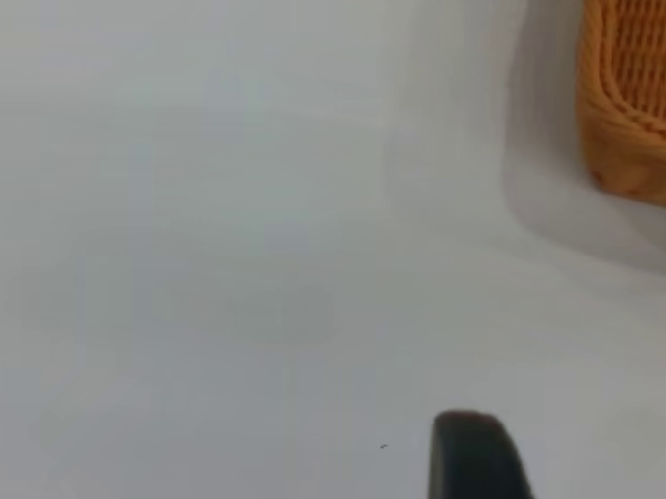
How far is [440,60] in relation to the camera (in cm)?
57.2

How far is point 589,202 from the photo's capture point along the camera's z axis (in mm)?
539

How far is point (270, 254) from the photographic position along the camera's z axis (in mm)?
500

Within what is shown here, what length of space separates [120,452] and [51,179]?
14.0 cm

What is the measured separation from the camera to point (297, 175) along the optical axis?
525 mm

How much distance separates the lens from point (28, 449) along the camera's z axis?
17.20 inches

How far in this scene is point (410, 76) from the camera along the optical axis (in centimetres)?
56.4

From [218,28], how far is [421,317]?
19.1 cm

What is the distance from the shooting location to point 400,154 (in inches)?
21.23

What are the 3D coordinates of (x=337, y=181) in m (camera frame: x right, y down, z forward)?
(0.002, -0.034, 0.526)

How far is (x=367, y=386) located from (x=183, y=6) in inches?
9.10

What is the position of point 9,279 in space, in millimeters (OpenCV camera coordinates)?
(-144, 13, 474)

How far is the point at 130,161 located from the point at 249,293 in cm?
9.1

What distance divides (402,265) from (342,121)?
86 millimetres

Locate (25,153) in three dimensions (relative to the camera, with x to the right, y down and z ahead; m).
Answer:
(-0.148, -0.046, 0.509)

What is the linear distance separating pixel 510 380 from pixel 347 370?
0.073 metres

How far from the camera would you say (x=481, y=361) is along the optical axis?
0.488m

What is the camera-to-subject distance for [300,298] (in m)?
0.491
